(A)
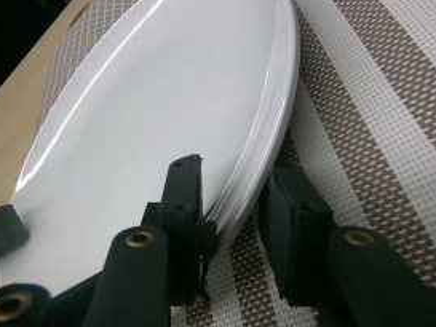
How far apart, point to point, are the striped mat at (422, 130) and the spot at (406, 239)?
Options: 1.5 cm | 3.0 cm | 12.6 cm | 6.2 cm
3.0 cm
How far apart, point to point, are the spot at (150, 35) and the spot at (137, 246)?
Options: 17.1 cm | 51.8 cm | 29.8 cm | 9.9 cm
17.1 cm
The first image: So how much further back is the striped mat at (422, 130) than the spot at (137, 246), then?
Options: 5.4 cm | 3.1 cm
3.1 cm
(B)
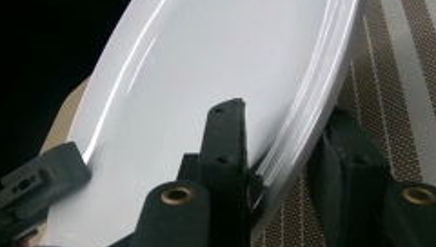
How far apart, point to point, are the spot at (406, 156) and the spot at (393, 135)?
1.4 cm
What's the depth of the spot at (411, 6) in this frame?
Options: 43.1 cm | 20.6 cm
20.6 cm
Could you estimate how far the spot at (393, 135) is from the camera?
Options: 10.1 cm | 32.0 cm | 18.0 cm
18.0 cm
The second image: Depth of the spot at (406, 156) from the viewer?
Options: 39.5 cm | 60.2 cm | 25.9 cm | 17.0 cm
17.0 cm
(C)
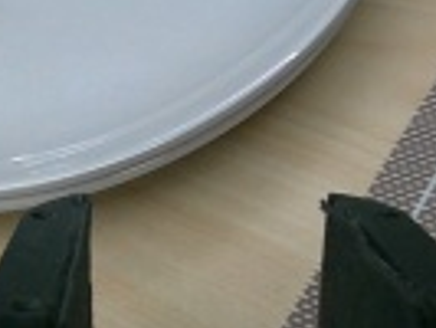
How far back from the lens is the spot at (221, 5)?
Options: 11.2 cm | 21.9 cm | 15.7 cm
21.9 cm
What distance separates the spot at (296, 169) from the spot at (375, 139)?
2.1 cm
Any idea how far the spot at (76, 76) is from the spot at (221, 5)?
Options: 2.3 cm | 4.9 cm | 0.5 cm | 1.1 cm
4.9 cm
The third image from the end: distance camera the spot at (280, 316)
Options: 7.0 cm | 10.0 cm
10.0 cm
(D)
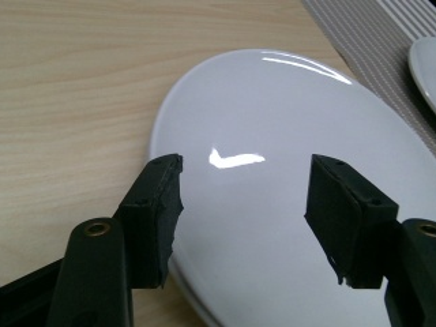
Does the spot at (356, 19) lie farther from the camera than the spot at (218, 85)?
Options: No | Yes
Yes
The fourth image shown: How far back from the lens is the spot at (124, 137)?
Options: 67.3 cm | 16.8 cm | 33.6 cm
16.8 cm
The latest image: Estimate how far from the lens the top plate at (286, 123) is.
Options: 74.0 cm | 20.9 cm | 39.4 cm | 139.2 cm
20.9 cm
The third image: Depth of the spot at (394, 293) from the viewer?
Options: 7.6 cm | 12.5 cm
7.6 cm
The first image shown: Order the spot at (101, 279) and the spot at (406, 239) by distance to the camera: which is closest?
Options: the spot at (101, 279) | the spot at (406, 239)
the spot at (101, 279)
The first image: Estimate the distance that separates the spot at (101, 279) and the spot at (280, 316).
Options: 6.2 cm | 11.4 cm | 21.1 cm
6.2 cm
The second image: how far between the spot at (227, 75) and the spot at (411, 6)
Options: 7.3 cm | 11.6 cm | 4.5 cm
11.6 cm
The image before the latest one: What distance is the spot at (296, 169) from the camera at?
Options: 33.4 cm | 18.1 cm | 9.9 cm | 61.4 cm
18.1 cm
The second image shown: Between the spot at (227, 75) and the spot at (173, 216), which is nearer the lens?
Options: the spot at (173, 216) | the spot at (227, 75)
the spot at (173, 216)
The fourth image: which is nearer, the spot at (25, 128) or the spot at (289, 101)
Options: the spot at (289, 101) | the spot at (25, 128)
the spot at (25, 128)
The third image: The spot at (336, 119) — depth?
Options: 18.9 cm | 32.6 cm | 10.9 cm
18.9 cm
